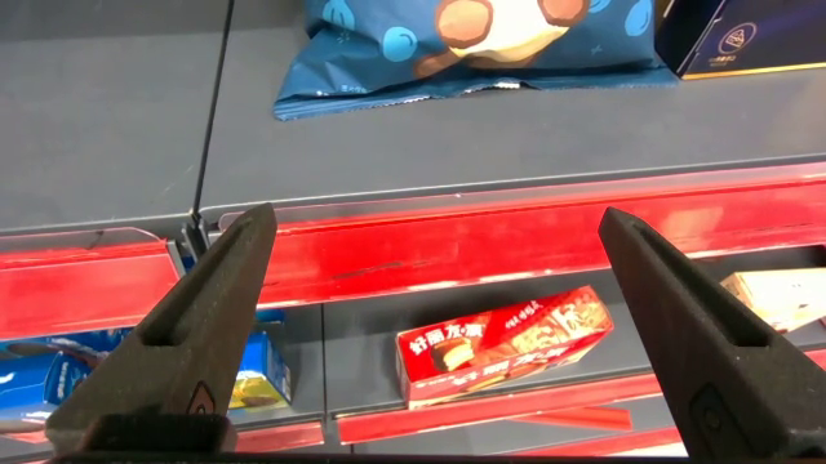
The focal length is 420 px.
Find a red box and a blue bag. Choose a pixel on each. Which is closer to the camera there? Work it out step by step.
Red box: at (502, 347), depth ≈ 45.1 cm
Blue bag: at (466, 38), depth ≈ 17.8 cm
Comparison: 17.8 < 45.1
Closer to the camera: blue bag
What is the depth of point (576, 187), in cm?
18.6
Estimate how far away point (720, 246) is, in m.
0.21
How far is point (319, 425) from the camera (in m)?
0.52
